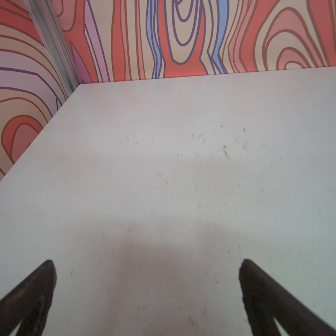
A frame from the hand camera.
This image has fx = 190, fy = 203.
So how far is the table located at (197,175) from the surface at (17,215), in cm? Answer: 21.9 cm
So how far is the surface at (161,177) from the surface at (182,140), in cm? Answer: 6.7 cm
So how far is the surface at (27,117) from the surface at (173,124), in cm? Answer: 28.4 cm
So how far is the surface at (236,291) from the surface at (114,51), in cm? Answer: 44.9 cm
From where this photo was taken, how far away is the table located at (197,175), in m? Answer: 0.227 m
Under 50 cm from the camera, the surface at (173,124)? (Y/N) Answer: Y
